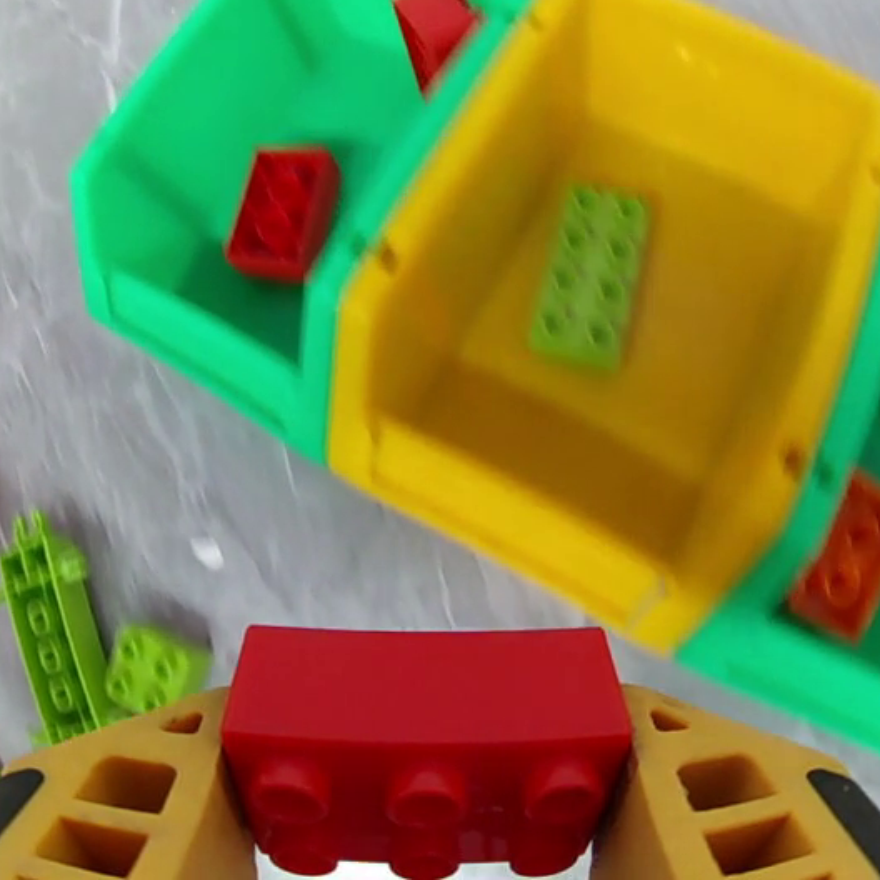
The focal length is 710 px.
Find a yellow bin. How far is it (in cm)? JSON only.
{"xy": [497, 509], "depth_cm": 19.3}
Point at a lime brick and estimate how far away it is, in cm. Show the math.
Position in the image: (587, 275)
Endpoints: (548, 265), (636, 287)
Size in the image = √((636 − 548)² + (287 − 265)²) = 91 px
Physical size ≈ 3.2 cm
Distance from the camera = focal length × physical size ÷ size in the image = 710 × 3.2 ÷ 91 = 25.0 cm
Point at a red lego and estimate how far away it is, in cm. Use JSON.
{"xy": [422, 735], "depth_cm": 6.6}
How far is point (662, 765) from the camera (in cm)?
6.6
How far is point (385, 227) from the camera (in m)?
0.18
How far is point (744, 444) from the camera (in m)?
0.19
